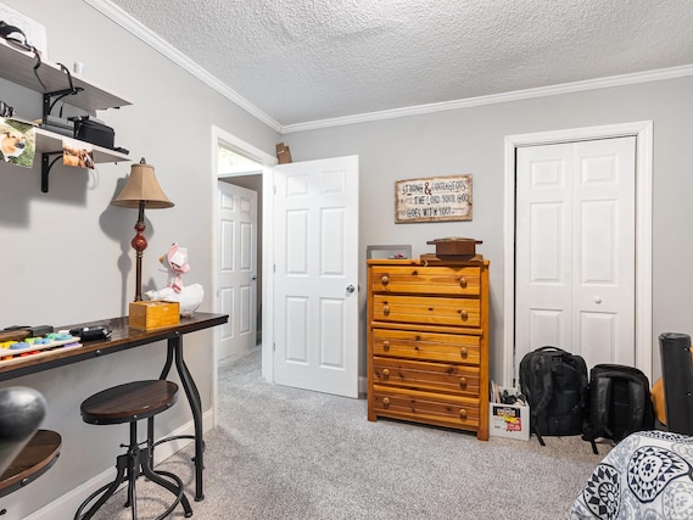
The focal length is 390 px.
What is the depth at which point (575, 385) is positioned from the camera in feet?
8.68

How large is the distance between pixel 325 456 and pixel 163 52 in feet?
8.56

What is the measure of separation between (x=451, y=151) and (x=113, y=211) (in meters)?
2.49

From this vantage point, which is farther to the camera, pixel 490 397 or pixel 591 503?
pixel 490 397

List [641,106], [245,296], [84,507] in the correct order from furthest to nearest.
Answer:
[245,296], [641,106], [84,507]

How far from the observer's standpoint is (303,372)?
3505mm

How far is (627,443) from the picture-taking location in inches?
50.2

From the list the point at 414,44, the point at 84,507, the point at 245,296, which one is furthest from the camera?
the point at 245,296

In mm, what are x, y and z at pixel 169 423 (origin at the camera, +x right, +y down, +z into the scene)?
(-1097, 1014, 2419)

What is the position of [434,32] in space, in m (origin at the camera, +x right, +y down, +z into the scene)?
(0.50, -1.30, 2.26)

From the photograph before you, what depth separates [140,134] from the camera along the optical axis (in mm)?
2189

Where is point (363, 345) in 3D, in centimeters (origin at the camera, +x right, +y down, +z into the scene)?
(15, 76, 351)

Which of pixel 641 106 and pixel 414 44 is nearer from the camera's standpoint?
pixel 414 44

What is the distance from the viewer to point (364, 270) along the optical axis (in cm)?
351

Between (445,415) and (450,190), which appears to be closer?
(445,415)

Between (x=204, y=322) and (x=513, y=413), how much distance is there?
2.04 metres

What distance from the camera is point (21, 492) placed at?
5.27 ft

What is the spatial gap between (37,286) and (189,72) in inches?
64.6

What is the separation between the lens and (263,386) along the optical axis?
3.53 metres

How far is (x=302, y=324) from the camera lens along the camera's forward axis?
351 centimetres

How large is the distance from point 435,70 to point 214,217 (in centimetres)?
184

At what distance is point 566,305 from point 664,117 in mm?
1440

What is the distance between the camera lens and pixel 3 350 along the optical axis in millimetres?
1241
